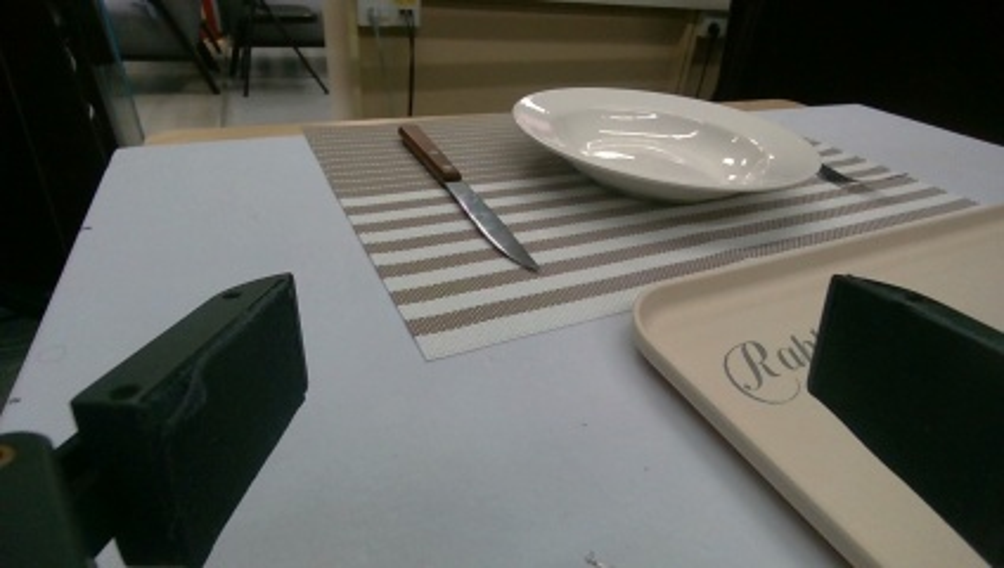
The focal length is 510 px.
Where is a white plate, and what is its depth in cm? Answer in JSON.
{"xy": [673, 147], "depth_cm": 41.2}
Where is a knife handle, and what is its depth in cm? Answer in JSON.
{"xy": [415, 140], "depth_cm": 37.4}
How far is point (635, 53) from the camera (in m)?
1.767
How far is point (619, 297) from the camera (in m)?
0.246
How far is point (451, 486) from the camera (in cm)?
15.6
